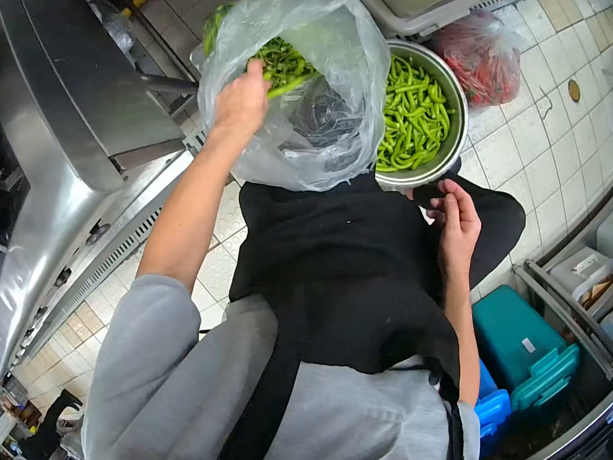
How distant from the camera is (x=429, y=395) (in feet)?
0.731

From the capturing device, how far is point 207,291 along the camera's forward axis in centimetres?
119.1

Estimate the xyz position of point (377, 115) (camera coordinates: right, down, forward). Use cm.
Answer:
(10.3, -16.0, 37.3)

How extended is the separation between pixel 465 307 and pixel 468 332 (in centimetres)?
4.2

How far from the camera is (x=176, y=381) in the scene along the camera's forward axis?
0.584 feet

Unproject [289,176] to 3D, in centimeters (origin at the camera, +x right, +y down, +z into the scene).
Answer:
(-2.2, -7.3, 38.3)

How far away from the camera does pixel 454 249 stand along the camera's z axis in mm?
395

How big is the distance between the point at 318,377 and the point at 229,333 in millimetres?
94

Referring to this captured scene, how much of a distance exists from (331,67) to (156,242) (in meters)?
0.357

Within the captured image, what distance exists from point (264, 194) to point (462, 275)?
343 millimetres

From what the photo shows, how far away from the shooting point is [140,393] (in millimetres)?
162

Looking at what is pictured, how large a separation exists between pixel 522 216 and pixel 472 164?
0.558 meters

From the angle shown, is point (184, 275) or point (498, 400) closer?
point (184, 275)

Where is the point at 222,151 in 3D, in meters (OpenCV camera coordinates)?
(-0.113, -0.107, 0.365)

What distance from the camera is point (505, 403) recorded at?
643mm

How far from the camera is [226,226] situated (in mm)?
1089

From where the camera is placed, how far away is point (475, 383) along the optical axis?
0.343 m

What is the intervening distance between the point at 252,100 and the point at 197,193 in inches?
6.40

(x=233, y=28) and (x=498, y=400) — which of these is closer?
(x=233, y=28)

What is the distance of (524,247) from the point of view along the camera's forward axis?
43.38 inches
